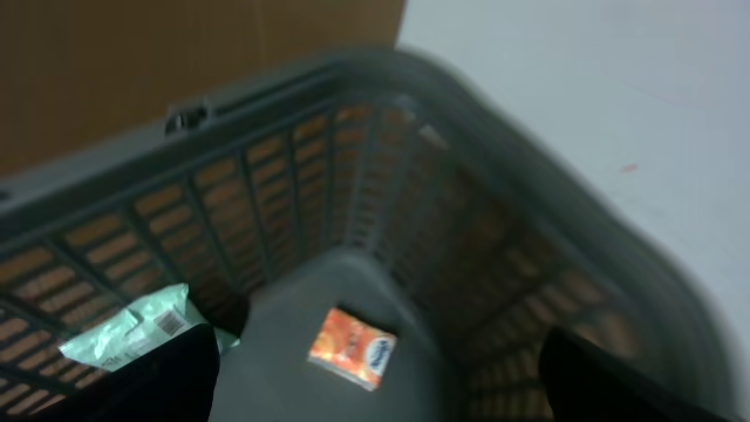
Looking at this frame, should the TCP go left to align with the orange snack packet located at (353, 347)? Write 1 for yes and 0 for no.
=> 1
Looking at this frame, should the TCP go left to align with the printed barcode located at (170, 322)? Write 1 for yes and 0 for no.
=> 1
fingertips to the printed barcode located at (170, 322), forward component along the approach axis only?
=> Approximately 14.6 cm
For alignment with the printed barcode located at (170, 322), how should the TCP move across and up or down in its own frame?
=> 15.5 cm left / 12.7 cm down
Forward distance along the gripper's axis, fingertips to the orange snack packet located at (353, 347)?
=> Approximately 21.4 cm
